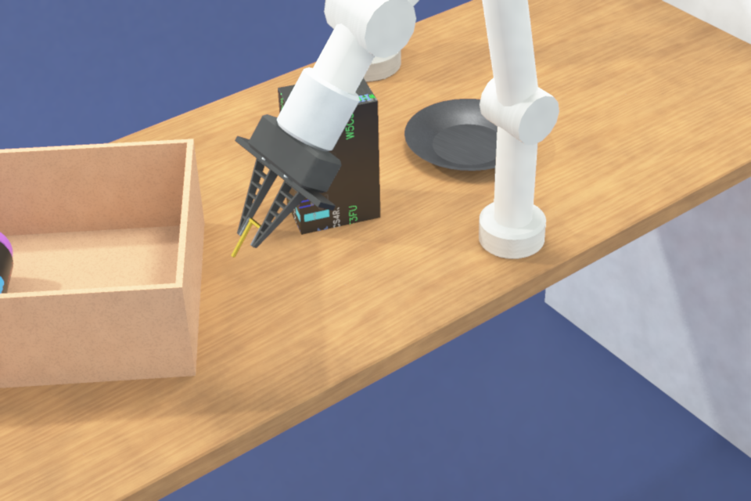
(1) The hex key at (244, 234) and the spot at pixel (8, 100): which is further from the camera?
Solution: spot at pixel (8, 100)
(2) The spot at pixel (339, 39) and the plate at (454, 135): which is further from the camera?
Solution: plate at (454, 135)
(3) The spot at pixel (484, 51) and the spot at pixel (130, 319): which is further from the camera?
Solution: spot at pixel (484, 51)
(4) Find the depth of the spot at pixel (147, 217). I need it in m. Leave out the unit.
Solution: 1.50
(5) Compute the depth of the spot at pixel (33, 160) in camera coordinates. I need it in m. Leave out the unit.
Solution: 1.44
